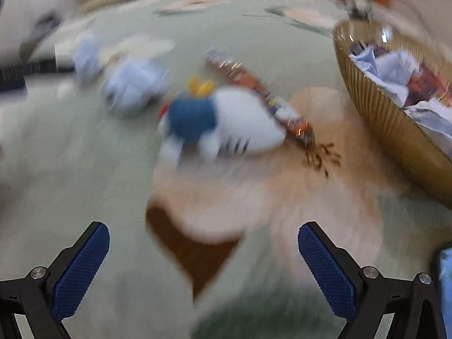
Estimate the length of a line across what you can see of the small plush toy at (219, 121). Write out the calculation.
Physical span ~ 3.9 cm
Edge pixels: (214, 92), (224, 151)
Apparent span = sqrt((224 - 214)**2 + (151 - 92)**2) = 60 px
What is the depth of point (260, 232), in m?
0.12
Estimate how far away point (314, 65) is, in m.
0.24
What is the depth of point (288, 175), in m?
0.14
